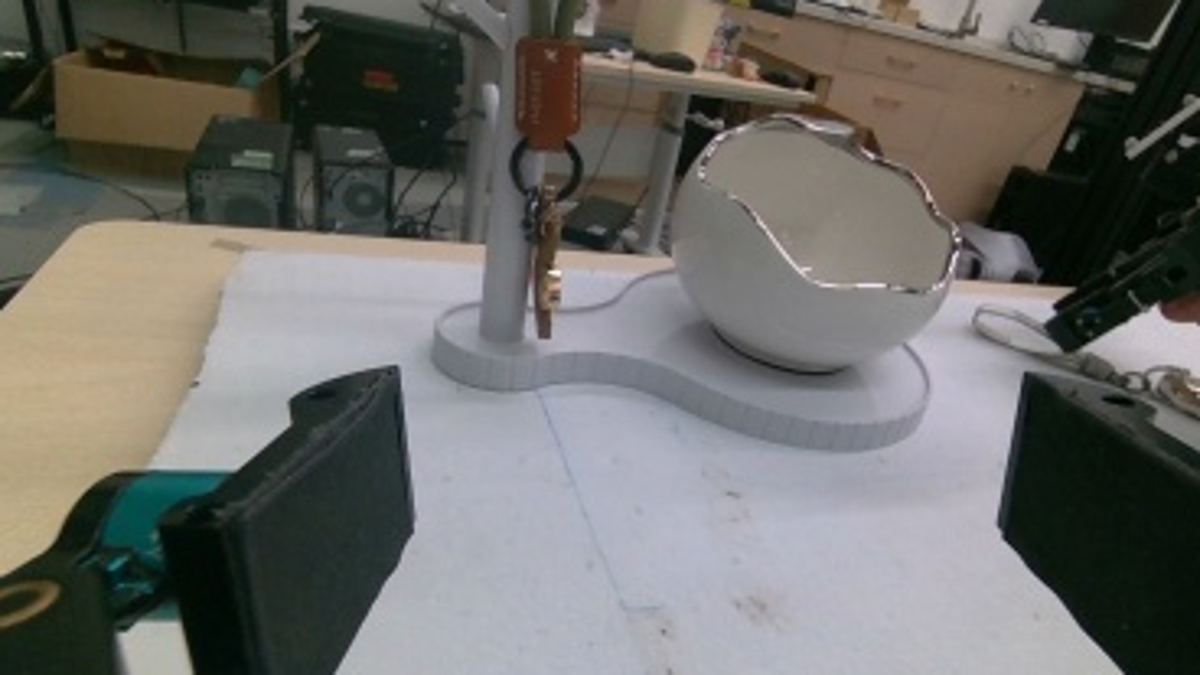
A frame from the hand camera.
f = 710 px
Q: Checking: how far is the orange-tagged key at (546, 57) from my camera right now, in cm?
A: It's about 24.3cm away.
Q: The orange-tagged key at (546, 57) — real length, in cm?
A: Roughly 3.6cm.
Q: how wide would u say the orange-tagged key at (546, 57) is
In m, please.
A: Close to 0.022m.
